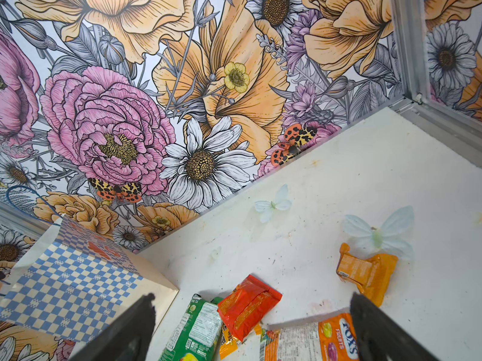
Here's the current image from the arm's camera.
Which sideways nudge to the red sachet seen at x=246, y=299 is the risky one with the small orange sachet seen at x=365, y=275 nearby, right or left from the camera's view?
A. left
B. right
B
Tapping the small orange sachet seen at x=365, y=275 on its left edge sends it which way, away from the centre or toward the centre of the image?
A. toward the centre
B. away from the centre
B
